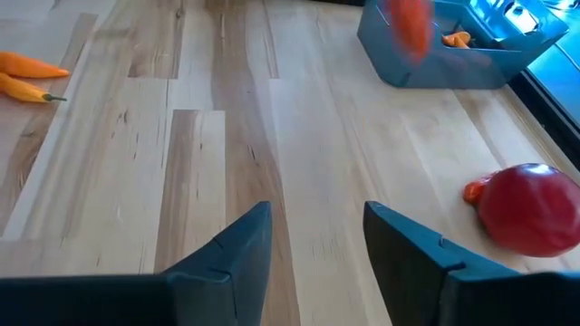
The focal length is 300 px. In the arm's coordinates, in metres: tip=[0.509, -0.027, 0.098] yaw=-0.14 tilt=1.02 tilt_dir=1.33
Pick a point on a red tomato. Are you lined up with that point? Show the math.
Red tomato: pixel (528, 207)
Going straight down, the gripper lands at: (283, 288)
Offset right in the image ≈ 0.167 m
Offset up in the image ≈ 0.051 m
Image right, in the arm's axes = (cos(yaw), sin(yaw)) = (cos(-0.14), sin(-0.14)) = (0.990, -0.140)
Image up, in the arm's axes = (-sin(yaw), cos(yaw)) = (0.140, 0.990)
Move = offset right × image right + offset up × image up = 0.167 × (0.990, -0.140) + 0.051 × (0.140, 0.990) = (0.172, 0.027) m
Target = tip + move = (0.509, -0.027) + (0.172, 0.027) = (0.681, 0.000) m
Length of the move = √(0.172² + 0.027²) = 0.174 m
Lined up (within 0.02 m)? 0.174 ≥ 0.02, so no
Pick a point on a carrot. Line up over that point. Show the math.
Carrot: pixel (19, 66)
Going straight down, the gripper lands at: (283, 288)
Offset right in the image ≈ -0.225 m
Offset up in the image ≈ 0.154 m
Image right, in the arm's axes = (cos(yaw), sin(yaw)) = (cos(-0.14), sin(-0.14)) = (0.990, -0.140)
Image up, in the arm's axes = (-sin(yaw), cos(yaw)) = (0.140, 0.990)
Move = offset right × image right + offset up × image up = -0.225 × (0.990, -0.140) + 0.154 × (0.140, 0.990) = (-0.201, 0.184) m
Target = tip + move = (0.509, -0.027) + (-0.201, 0.184) = (0.308, 0.157) m
Length of the move = √((-0.201)² + 0.184²) = 0.273 m
Lined up already (within 0.02 m)? 0.273 ≥ 0.02, so no
